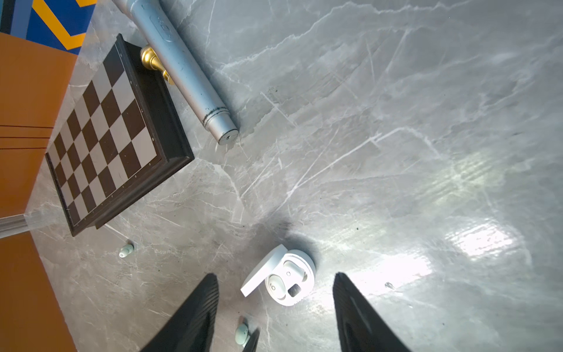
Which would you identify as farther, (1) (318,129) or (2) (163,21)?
(2) (163,21)

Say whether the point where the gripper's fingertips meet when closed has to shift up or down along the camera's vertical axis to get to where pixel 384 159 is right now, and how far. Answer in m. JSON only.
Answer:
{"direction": "up", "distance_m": 0.059}

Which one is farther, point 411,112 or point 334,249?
point 334,249

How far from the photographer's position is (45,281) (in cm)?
60.0

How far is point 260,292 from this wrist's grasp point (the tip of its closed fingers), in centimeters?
16.8

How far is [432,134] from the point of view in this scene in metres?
0.15

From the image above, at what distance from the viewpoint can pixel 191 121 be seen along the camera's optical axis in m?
0.25

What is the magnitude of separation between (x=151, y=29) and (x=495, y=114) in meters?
0.31

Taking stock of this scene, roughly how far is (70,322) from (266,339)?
0.65m

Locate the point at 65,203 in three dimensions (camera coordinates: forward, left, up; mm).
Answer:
(364, 387, -57)

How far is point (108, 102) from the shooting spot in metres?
0.26

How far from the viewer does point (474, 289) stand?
0.484 feet

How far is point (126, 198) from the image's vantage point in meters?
0.29

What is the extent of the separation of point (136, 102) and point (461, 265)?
0.35 meters

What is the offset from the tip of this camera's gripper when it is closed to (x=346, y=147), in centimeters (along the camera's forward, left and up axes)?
(8.0, -6.4, 6.9)

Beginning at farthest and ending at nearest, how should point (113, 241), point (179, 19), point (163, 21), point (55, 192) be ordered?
point (55, 192)
point (113, 241)
point (179, 19)
point (163, 21)

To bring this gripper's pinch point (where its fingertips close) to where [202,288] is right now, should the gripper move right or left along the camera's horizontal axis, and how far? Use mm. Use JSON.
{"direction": "left", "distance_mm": 29}

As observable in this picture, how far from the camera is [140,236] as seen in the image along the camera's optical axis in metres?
0.33

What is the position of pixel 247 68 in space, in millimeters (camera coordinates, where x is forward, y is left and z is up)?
(207, 29, 100)

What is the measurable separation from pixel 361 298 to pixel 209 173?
0.699 ft

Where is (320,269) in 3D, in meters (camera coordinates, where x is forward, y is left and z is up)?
(0.200, -0.046, -0.095)

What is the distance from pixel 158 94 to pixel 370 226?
27.8cm

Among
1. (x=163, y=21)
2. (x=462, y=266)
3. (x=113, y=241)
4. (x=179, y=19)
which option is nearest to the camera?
(x=462, y=266)

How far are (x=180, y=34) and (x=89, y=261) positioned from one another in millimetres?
491

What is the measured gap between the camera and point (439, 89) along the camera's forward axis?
5.61 inches

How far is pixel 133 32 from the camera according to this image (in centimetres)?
27.9

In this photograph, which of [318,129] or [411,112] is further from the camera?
[318,129]
